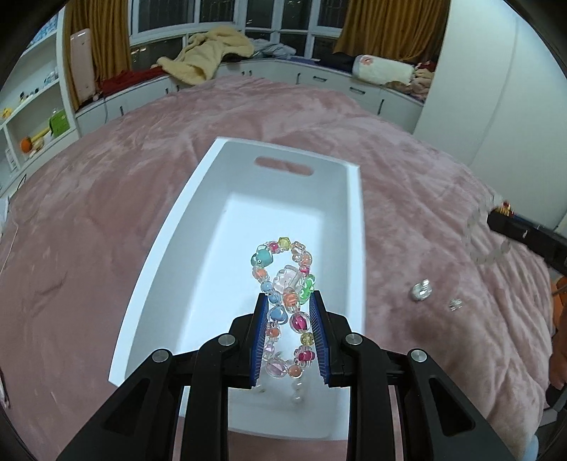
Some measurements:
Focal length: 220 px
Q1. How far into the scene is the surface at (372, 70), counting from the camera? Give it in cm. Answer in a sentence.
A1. In camera coordinates, the surface at (372, 70) has a depth of 107.7 cm.

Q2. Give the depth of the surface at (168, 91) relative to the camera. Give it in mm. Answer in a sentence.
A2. The surface at (168, 91) is at a depth of 1062 mm.

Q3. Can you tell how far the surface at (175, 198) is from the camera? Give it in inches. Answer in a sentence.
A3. Looking through the camera, the surface at (175, 198) is about 12.2 in away.

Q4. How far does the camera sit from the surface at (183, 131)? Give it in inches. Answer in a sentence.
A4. From the lens, the surface at (183, 131) is about 18.9 in away.

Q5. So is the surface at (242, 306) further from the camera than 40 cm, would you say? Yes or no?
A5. no

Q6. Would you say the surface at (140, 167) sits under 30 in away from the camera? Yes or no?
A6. yes

